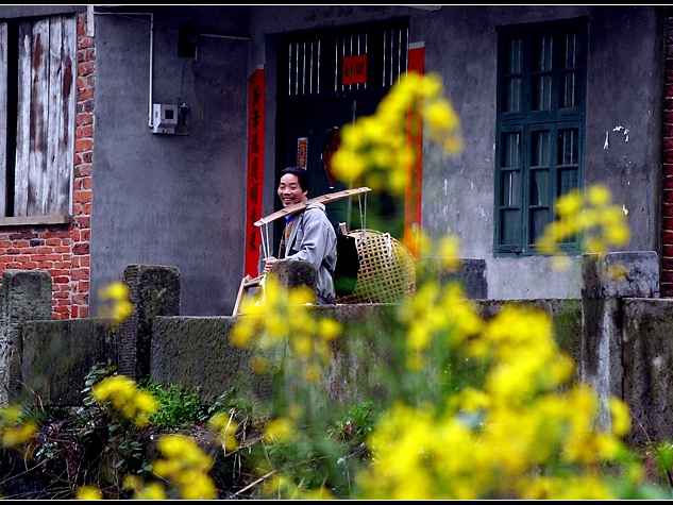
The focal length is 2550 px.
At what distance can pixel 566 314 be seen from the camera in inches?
466

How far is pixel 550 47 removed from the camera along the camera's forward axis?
780 inches

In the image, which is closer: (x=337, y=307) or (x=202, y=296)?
(x=337, y=307)

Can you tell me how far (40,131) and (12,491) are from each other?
7.97 m

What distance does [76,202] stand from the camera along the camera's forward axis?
76.6ft

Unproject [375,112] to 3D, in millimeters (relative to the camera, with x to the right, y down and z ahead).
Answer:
(348, -1242, 22595)

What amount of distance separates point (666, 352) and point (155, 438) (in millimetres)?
4652

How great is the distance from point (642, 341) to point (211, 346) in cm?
451

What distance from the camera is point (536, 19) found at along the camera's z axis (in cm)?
1982

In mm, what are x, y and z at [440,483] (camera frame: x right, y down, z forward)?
(245, 543, 6013)

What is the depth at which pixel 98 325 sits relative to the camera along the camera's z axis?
56.7 feet

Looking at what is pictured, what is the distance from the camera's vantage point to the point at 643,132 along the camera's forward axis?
18416 millimetres

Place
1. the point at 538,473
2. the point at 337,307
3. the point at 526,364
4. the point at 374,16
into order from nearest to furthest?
1. the point at 526,364
2. the point at 538,473
3. the point at 337,307
4. the point at 374,16

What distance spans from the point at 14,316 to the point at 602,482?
12.0 metres

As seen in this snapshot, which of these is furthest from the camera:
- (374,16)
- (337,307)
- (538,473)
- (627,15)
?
(374,16)

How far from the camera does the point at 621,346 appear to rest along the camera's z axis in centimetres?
1147

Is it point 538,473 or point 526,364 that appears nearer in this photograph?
point 526,364

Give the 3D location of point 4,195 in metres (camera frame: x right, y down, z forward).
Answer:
(-3.18, -0.55, 24.50)

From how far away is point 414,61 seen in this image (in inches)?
848

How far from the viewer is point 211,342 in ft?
50.3

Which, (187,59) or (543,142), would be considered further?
(187,59)

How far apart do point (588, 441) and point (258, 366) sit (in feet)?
20.6

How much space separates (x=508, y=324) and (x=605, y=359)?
483 cm
